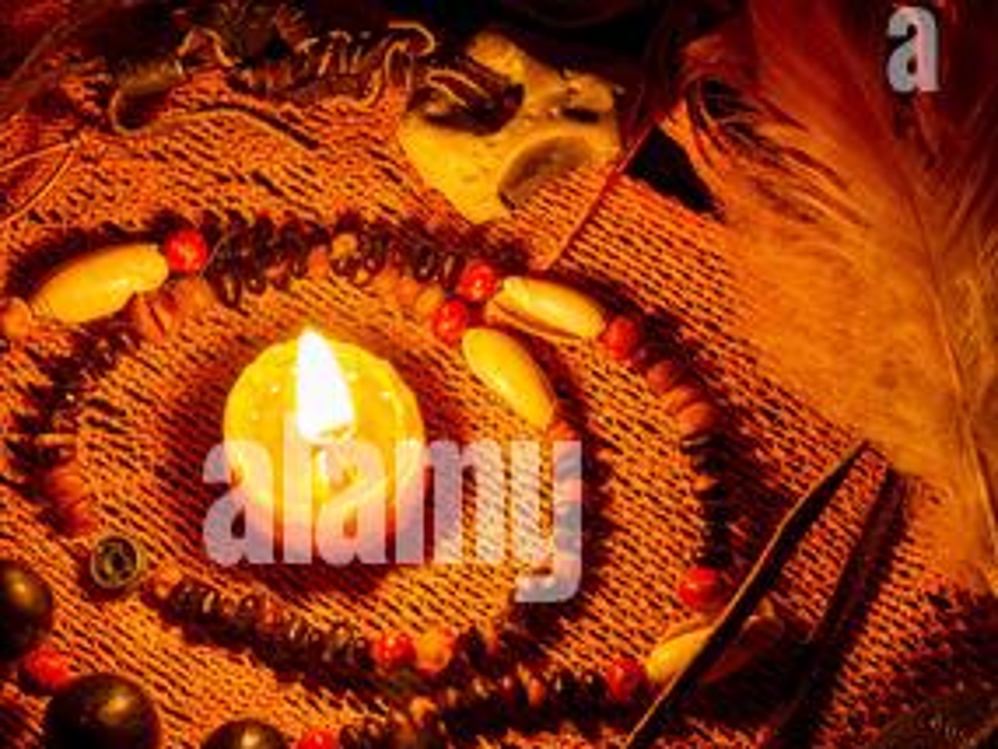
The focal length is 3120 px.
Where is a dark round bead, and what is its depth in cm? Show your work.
Location: (106, 719)
Opposite edges: (61, 694), (155, 747)
Span in the image = sqrt((155 - 61)**2 + (747 - 694)**2) = 108 px
True span ~ 2.0 cm
Distance from the camera = focal length * true span / span in the image = 3120 * 2.0 / 108 = 57.8 cm
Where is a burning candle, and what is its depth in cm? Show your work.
Location: (323, 449)
Opposite edges: (292, 341), (362, 554)
Span in the image = sqrt((362 - 292)**2 + (554 - 341)**2) = 224 px
True span ~ 4.2 cm
Distance from the camera = focal length * true span / span in the image = 3120 * 4.2 / 224 = 58.5 cm
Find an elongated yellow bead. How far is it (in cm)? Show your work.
Location: (99, 281)
Opposite edges: (33, 309), (166, 260)
Span in the image = sqrt((166 - 33)**2 + (309 - 260)**2) = 142 px
True span ~ 2.8 cm
Distance from the camera = focal length * true span / span in the image = 3120 * 2.8 / 142 = 61.5 cm
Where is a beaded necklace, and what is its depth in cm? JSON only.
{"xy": [257, 624], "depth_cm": 58.9}
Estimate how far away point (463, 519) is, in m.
0.597
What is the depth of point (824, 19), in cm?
58.5
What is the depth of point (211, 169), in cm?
62.6
